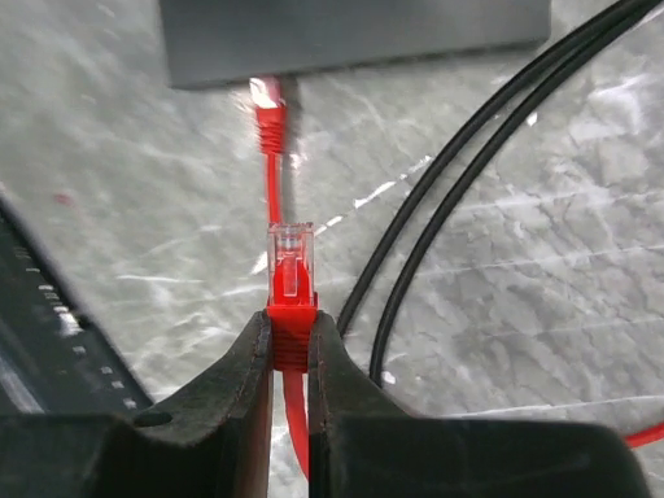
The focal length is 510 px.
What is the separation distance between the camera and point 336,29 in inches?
8.19

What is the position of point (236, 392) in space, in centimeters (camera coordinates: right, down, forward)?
(-1.6, 2.5, 8.6)

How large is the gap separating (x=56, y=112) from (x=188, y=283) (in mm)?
116

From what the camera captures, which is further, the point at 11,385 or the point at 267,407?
the point at 11,385

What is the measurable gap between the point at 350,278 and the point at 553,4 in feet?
0.484

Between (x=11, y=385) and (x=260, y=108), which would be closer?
(x=260, y=108)

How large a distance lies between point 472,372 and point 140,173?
0.201 meters

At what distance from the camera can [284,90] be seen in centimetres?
24.2

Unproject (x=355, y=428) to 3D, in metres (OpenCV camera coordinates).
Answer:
(0.002, 0.012, 0.034)

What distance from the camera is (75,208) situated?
0.280 meters

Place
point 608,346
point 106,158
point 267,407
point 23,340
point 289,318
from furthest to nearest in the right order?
1. point 23,340
2. point 106,158
3. point 608,346
4. point 289,318
5. point 267,407

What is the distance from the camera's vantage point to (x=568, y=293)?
0.239m

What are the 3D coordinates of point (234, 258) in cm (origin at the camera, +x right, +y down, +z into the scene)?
(-5.2, 0.5, 26.8)

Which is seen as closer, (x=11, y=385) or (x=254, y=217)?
(x=254, y=217)

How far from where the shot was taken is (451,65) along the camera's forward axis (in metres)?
0.226

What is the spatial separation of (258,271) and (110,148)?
0.337 feet

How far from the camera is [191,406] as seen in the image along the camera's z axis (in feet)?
0.258

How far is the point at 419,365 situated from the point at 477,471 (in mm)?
237

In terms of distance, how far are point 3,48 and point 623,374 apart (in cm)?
35.6

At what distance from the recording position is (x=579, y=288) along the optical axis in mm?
238

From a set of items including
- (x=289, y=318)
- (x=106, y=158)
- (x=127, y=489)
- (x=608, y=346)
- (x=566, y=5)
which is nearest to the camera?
(x=127, y=489)

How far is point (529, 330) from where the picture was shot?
0.247 meters

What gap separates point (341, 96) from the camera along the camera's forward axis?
9.38 inches
